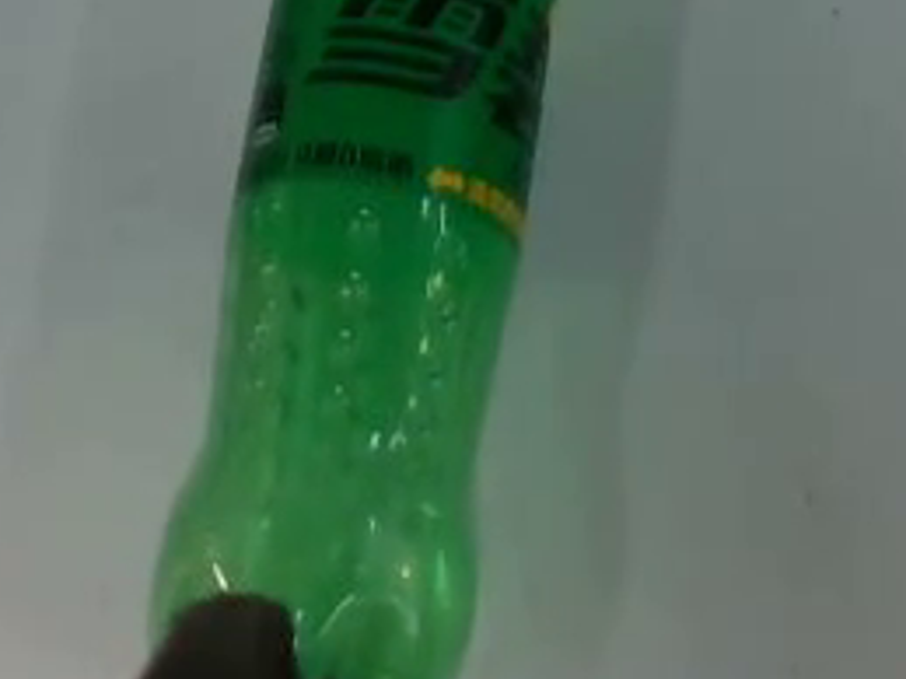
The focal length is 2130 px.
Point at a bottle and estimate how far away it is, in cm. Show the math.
Location: (404, 68)
Opposite edges: (246, 146), (524, 202)
Size in pixels = sqrt((524 - 246)^2 + (202 - 146)^2) = 284 px
Real size ≈ 5.7 cm
Distance from the camera = focal length * real size / size in pixels = 2130 * 5.7 / 284 = 42.8 cm
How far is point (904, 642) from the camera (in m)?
0.434
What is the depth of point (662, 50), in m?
0.489
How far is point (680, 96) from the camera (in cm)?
48.4
